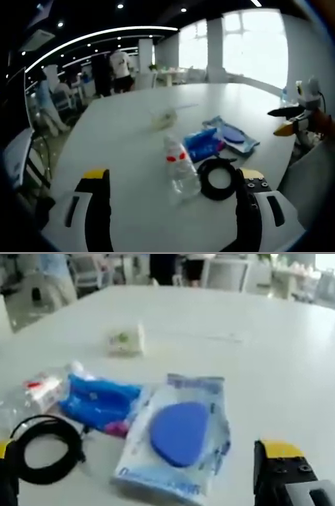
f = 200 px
I'm trying to tell which is farther from the camera, the point at 33,414 or the point at 226,303.
Answer: the point at 226,303
From this vantage point, how far off is the point at 290,382?
Answer: 36.2 centimeters
What's the z-distance of the point at 128,319 from the camera?
Answer: 63.2 centimeters
Tell me the distance from the viewpoint to the point at 82,453.
Answer: 22.6 centimeters
What's the distance to the point at 54,257 from the camera position?
Answer: 208.8 centimeters
Camera distance of the point at 18,326?
Answer: 290.0 centimeters
distance from the point at 33,414 to the point at 128,319?
Answer: 44.2 centimeters
Please give distance of the point at 54,257 from the point at 82,453.
Answer: 288.7 centimeters
